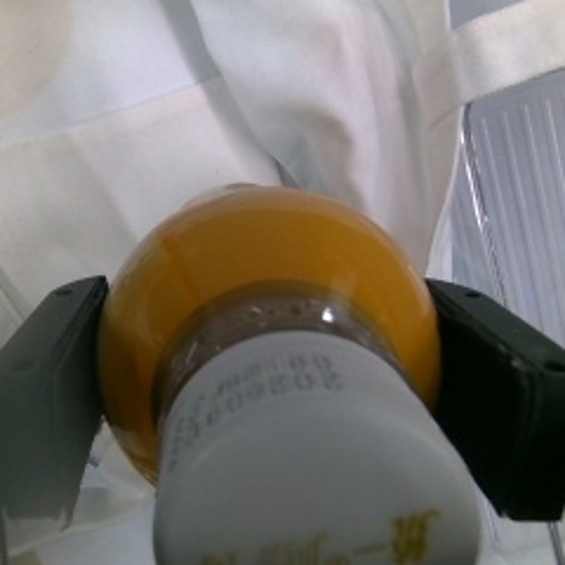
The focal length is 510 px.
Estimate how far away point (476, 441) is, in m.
0.082
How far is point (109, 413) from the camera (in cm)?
9.0
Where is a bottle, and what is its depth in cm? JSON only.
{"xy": [269, 368], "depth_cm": 5.9}
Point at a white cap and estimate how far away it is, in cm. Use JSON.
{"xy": [314, 476], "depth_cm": 5.3}
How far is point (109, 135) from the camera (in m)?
0.255
